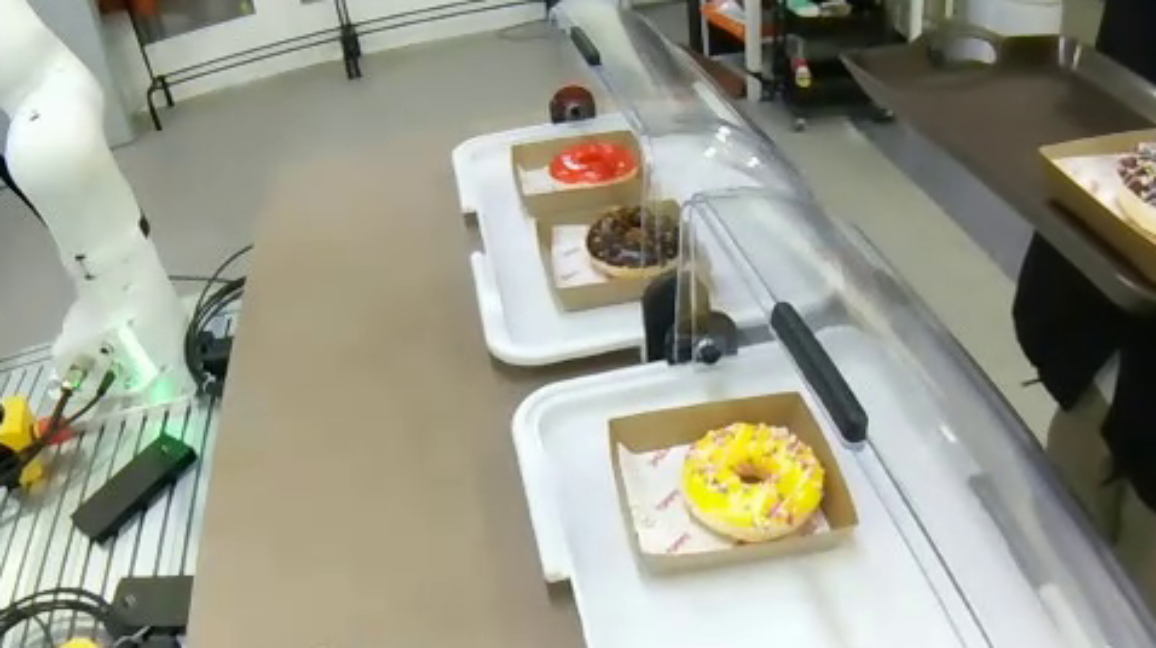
the yellow donut near (750, 475) grip opening	9.2 cm
camera-to-yellow donut near (750, 475) distance	57.9 cm
the yellow donut near (750, 475) to the cardboard box near (671, 426) dist	7.3 cm
